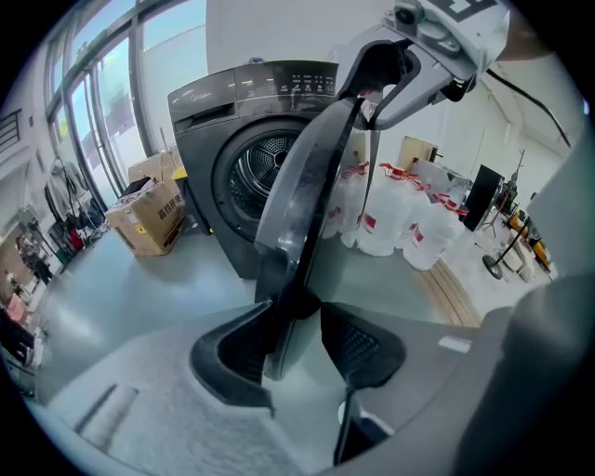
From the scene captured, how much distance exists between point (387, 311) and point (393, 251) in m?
0.449

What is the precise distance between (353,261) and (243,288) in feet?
2.200

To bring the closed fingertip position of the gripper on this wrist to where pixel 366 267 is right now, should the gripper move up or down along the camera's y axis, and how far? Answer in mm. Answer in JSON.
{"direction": "down", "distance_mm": 133}

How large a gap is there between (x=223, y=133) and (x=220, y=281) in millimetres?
755

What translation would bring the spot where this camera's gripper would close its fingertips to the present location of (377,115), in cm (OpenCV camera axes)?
(7.0, -17.0, -1.2)

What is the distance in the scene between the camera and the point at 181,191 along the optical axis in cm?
74.8

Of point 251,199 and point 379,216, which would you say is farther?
point 379,216

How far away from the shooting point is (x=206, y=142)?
299mm

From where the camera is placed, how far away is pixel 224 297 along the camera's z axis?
680mm

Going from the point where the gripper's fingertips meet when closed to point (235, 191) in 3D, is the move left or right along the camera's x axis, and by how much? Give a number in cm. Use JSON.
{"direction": "left", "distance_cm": 21.0}

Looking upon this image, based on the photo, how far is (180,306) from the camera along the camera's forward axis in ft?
2.020

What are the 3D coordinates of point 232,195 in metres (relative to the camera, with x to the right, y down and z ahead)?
(-0.214, -0.139, 0.439)

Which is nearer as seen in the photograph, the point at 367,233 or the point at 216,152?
the point at 216,152

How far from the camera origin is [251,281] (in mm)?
760

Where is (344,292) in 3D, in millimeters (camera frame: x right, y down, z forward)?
(254, 294, 688)

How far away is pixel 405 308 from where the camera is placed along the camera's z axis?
0.602 m

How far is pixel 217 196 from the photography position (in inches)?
16.56

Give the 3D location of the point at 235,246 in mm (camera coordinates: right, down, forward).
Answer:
(-257, 42, 564)

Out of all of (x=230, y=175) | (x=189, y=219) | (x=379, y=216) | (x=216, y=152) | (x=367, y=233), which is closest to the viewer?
(x=216, y=152)

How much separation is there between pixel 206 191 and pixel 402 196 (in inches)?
33.60

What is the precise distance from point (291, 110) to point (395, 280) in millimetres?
951

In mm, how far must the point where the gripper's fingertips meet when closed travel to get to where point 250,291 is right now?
694

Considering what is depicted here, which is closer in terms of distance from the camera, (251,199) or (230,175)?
(230,175)

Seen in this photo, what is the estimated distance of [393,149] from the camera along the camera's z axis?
1.112 meters

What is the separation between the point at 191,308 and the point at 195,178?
68.5 centimetres

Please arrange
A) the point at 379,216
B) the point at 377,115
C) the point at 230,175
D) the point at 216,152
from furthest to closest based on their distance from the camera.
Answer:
the point at 379,216, the point at 230,175, the point at 216,152, the point at 377,115

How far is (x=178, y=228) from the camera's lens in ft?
3.394
